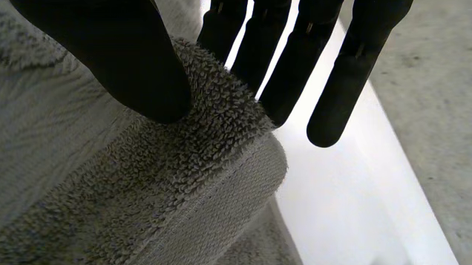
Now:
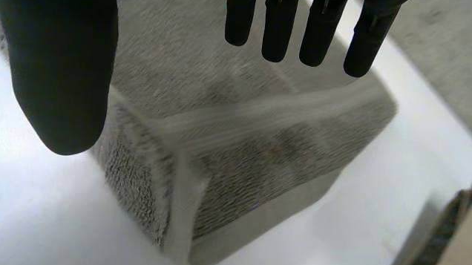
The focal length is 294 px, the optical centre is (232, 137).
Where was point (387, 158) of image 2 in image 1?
[333, 212]
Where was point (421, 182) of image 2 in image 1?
[364, 246]
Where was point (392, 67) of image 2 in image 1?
[360, 104]
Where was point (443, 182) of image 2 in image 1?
[388, 247]
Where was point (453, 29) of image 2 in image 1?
[429, 78]
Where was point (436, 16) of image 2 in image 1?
[415, 60]
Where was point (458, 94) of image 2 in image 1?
[419, 146]
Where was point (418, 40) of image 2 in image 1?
[393, 81]
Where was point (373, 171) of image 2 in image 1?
[313, 229]
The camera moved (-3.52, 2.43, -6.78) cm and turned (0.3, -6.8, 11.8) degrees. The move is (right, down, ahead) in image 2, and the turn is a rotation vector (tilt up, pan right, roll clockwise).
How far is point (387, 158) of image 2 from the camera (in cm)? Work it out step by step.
Same point in image 1: (333, 212)
Lens distortion: small
Corrected for the turn = (333, 212) rotated by (-0.3, 6.8, -11.8) degrees = (388, 190)
Disparity in y = 190 - 158 = 32 px
Pixels from centre = 190 - 137 = 53 px
Depth = (focal length * move down - pixels from centre * move ahead) / disparity = (294 * 2.43 - 53 * (-6.78)) / 32 = (714.42 - (-359.34)) / 32 = 1073.76 / 32 = 33.6 cm
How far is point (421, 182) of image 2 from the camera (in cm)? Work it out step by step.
Same point in image 1: (364, 246)
Lens distortion: small
Corrected for the turn = (364, 246) rotated by (-0.3, 6.8, -11.8) degrees = (430, 220)
Disparity in y = 220 - 182 = 38 px
Pixels from centre = 220 - 137 = 83 px
Depth = (focal length * move down - pixels from centre * move ahead) / disparity = (294 * 2.43 - 83 * (-6.78)) / 38 = (714.42 - (-562.74)) / 38 = 1277.16 / 38 = 33.6 cm
